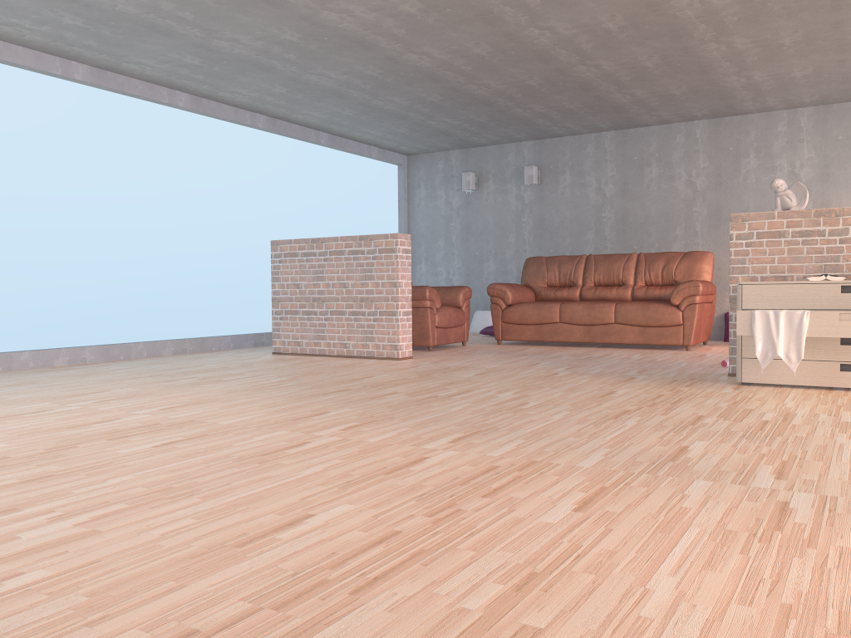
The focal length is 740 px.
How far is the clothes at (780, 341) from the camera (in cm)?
405.3
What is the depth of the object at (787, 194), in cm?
467.7
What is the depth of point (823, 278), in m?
4.243
